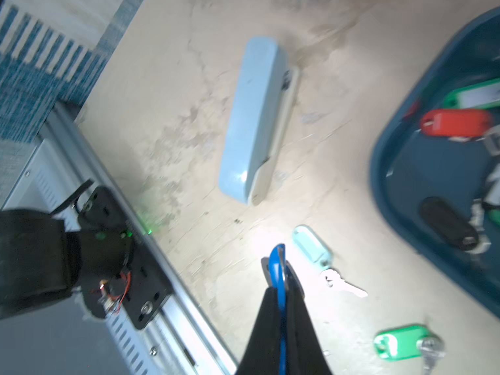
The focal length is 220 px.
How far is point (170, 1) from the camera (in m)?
0.35
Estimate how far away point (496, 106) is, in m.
0.19
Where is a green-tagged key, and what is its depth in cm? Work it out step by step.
Position in the image: (490, 94)
Endpoints: (478, 83), (484, 108)
Apparent span = sqrt((484 - 478)^2 + (108 - 83)^2) = 26 px
Physical span ≈ 2.1 cm
Depth = focal length * physical span / apparent span = 220 * 2.1 / 26 = 17.8 cm
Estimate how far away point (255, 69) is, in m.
0.20
